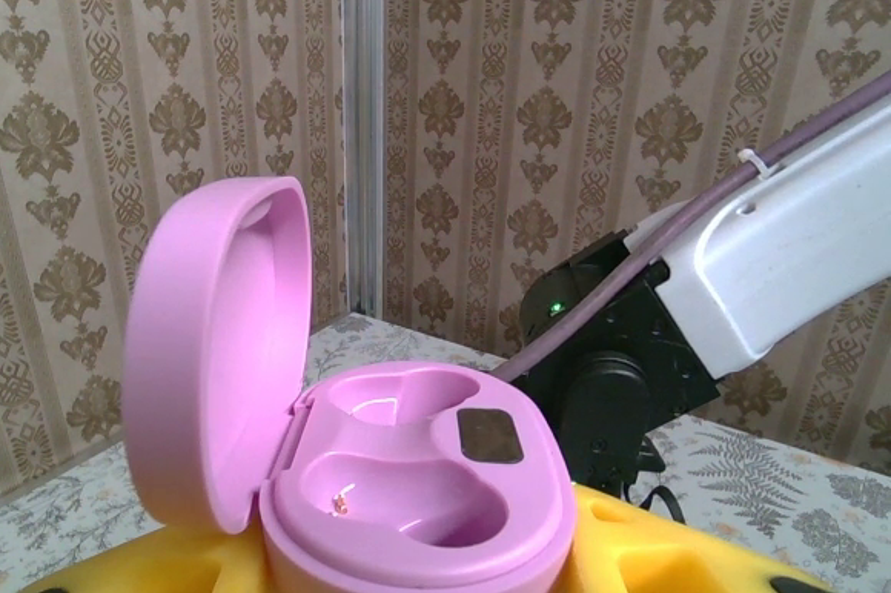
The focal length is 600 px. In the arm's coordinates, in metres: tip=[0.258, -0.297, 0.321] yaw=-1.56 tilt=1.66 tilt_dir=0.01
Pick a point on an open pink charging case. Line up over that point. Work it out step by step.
Open pink charging case: pixel (415, 506)
Spot straight below the gripper: (416, 517)
Offset right in the picture ≈ 0.000 m
Offset up in the picture ≈ -0.012 m
Picture right, in the arm's axes = (cos(yaw), sin(yaw)) = (cos(-1.56), sin(-1.56)) = (0.011, -1.000)
Picture up, in the arm's axes = (-sin(yaw), cos(yaw)) = (1.000, 0.011)
Move = offset right × picture right + offset up × picture up = 0.000 × (0.011, -1.000) + (-0.012) × (1.000, 0.011) = (-0.012, 0.000) m
New position = tip + move = (0.258, -0.297) + (-0.012, 0.000) = (0.246, -0.297) m
Distance to move = √((-0.012)² + 0.000²) = 0.012 m
Lined up to begin with (within 0.02 m)? 0.012 < 0.02, so yes
